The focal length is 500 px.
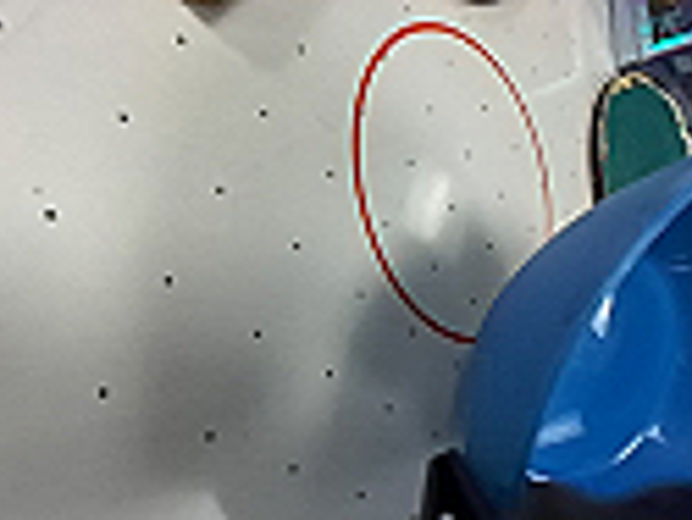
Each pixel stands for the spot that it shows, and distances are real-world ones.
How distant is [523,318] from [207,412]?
3.10 inches

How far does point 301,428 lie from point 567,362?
0.234 feet

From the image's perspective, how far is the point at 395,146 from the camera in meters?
0.17

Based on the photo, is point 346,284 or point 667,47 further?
point 667,47

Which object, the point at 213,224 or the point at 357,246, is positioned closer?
the point at 213,224

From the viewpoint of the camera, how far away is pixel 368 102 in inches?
6.47

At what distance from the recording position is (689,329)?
0.19 meters

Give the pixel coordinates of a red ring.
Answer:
(451, 179)

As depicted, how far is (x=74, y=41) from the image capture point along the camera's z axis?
0.11m

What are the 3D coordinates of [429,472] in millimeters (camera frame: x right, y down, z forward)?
(23, 59, 138)

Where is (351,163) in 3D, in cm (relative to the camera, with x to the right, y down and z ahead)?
(0.2, -3.0, 15.7)

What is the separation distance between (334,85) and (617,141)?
21.3cm

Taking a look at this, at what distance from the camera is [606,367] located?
19.2cm

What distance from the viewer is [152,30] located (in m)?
0.12

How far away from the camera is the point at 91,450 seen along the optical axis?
103mm

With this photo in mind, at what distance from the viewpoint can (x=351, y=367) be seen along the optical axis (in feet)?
0.49

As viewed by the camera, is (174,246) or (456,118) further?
(456,118)

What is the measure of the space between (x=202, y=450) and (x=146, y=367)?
2.4cm
